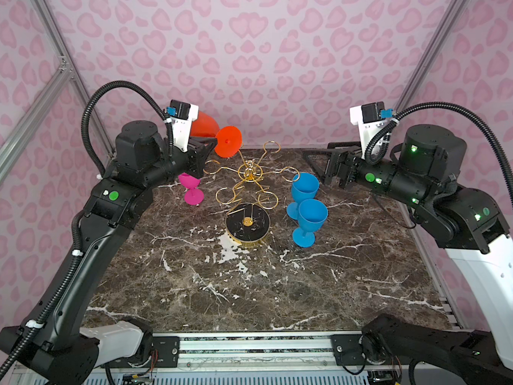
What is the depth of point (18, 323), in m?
0.754
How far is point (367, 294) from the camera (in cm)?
84.2
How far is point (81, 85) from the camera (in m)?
1.002
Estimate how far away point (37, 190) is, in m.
0.838
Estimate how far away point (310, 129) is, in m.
1.201
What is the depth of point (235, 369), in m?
0.725
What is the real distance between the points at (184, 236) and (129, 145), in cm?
59.6
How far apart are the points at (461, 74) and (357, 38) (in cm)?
31.8
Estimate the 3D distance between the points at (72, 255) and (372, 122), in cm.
50.2
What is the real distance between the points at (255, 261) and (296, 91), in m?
0.632
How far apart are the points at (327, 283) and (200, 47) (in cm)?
85.3
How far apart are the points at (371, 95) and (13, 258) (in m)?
1.261
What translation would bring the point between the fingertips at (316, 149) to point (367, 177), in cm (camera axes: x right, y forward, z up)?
5.8, -9.5, -5.5
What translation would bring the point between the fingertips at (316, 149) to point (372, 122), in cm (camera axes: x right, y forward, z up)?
5.8, -10.9, 3.5
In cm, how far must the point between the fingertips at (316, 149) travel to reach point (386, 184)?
15.4
